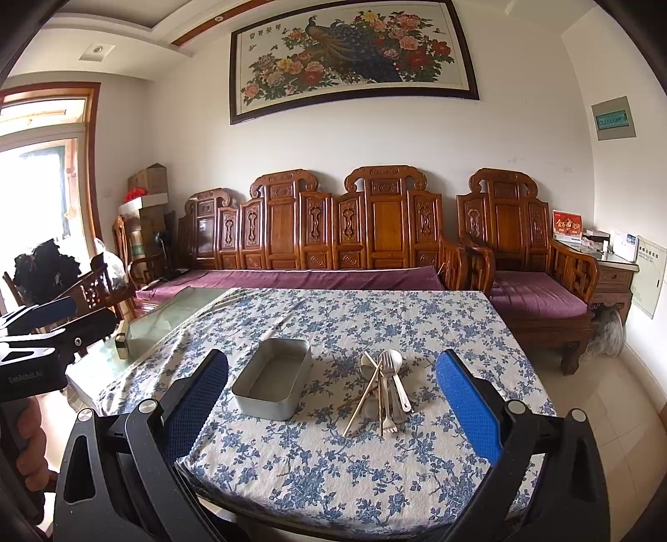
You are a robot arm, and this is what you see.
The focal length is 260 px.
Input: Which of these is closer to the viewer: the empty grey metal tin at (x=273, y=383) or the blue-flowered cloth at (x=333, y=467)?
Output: blue-flowered cloth
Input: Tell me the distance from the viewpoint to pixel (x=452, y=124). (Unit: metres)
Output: 1.28
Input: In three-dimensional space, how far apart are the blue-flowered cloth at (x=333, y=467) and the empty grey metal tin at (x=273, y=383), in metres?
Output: 0.25
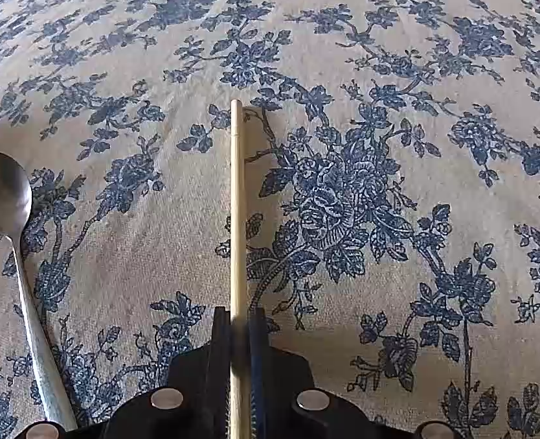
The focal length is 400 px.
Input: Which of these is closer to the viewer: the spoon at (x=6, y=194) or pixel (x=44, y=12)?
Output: spoon at (x=6, y=194)
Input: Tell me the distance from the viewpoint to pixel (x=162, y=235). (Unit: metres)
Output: 0.15
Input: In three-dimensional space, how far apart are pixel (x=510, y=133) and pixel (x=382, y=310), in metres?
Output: 0.13
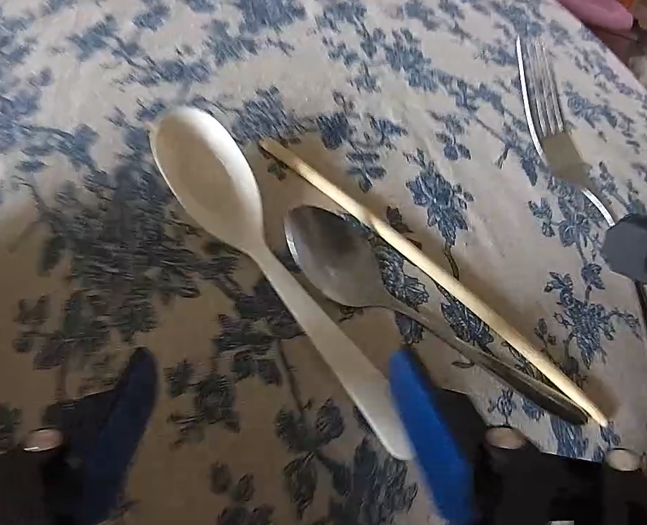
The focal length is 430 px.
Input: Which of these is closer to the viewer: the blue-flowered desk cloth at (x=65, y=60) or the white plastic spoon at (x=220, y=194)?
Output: white plastic spoon
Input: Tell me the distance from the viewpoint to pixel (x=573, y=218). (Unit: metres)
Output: 0.20
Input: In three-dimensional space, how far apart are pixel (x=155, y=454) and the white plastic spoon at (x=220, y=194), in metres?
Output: 0.10
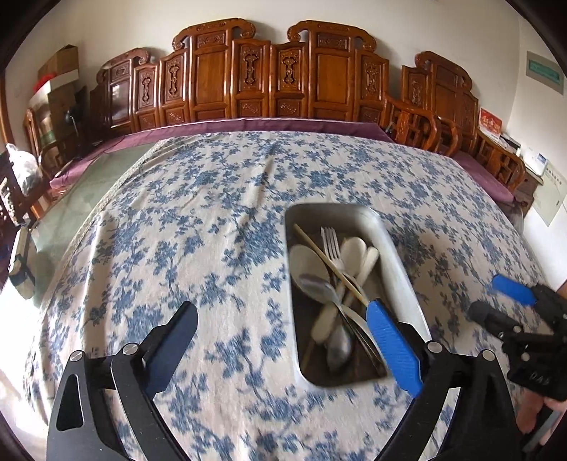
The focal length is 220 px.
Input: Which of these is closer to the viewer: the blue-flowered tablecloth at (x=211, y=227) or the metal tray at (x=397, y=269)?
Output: metal tray
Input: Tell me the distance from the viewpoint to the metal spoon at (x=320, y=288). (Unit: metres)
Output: 0.21
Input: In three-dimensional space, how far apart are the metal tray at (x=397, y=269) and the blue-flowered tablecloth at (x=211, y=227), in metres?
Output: 0.25
